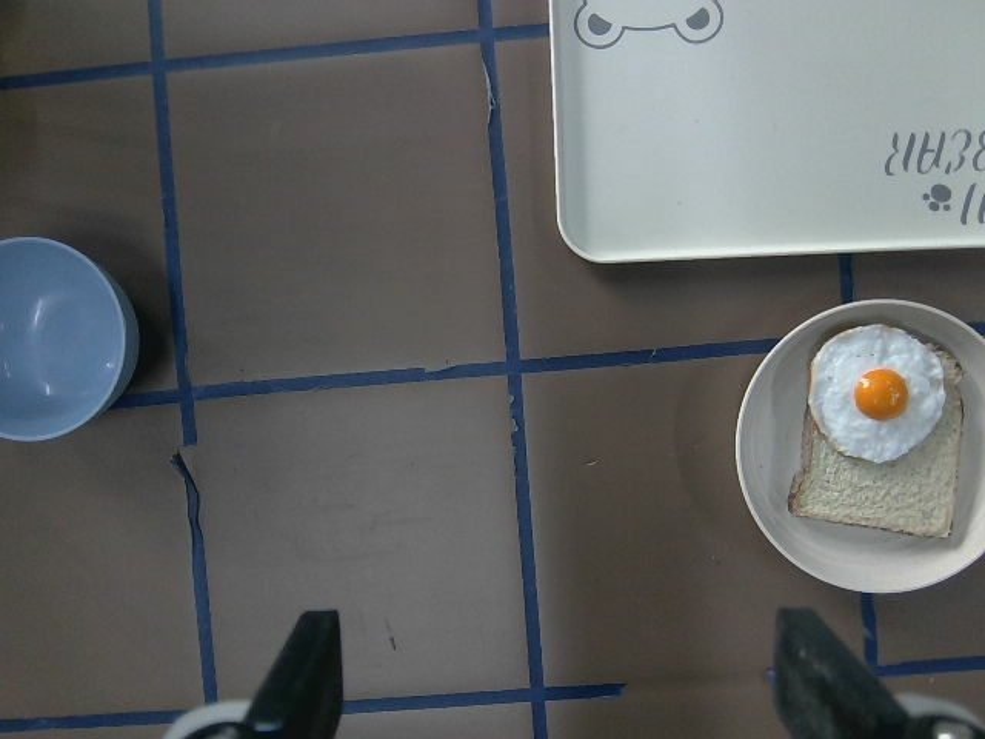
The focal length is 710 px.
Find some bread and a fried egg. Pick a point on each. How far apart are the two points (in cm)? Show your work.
Bread: at (908, 493), depth ≈ 48.9 cm
Fried egg: at (878, 377), depth ≈ 47.4 cm
Difference across the image ≈ 8.5 cm
Depth difference = 48.9 − 47.4 = 1.5 cm
Distance = √(difference across the image² + depth difference²) = √(8.5² + 1.5²) = 8.6 cm
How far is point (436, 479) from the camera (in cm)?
51.9
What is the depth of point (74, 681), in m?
0.53
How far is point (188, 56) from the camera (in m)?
0.52
